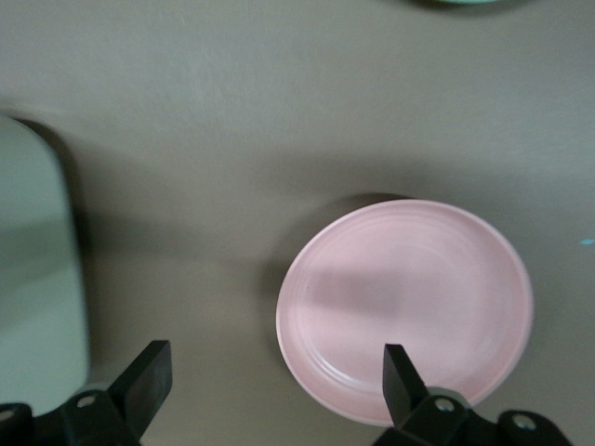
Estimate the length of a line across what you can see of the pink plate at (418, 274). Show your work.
True span ≈ 20.7 cm
Opposite edges: (279, 340), (527, 278)
Span in pixels = √((527 - 279)² + (340 - 278)²) = 256 px
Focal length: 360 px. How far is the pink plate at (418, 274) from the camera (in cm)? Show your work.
Distance from the camera = focal length × true span / span in pixels = 360 × 20.7 / 256 = 29.1 cm
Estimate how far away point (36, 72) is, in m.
0.26
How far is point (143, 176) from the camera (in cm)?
28.0
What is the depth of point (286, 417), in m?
0.34
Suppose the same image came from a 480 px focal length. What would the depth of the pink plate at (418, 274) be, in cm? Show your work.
Distance from the camera = focal length × true span / span in pixels = 480 × 20.7 / 256 = 38.8 cm
